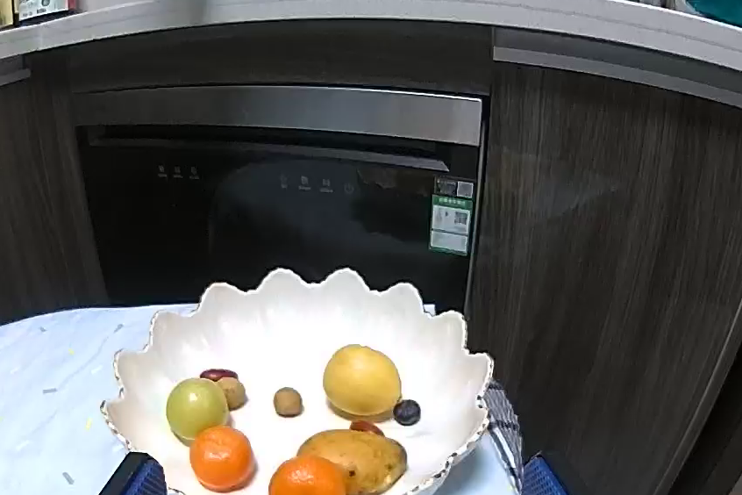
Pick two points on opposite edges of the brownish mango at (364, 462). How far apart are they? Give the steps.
Actual size ≈ 5.9 cm
Endpoints: (326, 431), (392, 485)
Size in pixels = √((392 - 326)² + (485 - 431)²) = 85 px
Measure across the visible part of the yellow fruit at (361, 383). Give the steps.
Actual size ≈ 6.0 cm
Endpoints: (323, 383), (400, 383)
Size in pixels = 400 - 323 = 77 px
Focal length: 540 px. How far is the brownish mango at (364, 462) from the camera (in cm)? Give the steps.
Distance from the camera = focal length · actual size / size in pixels = 540 · 5.9 / 85 = 37.5 cm
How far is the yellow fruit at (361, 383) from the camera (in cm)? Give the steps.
Distance from the camera = focal length · actual size / size in pixels = 540 · 6.0 / 77 = 42.1 cm
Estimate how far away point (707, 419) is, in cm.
57.2
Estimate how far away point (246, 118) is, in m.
0.61
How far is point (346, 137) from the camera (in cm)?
57.7
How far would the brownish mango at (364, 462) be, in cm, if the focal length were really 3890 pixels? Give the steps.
Distance from the camera = focal length · actual size / size in pixels = 3890 · 5.9 / 85 = 270.0 cm
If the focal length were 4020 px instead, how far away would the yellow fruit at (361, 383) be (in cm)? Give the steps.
Distance from the camera = focal length · actual size / size in pixels = 4020 · 6.0 / 77 = 313.2 cm
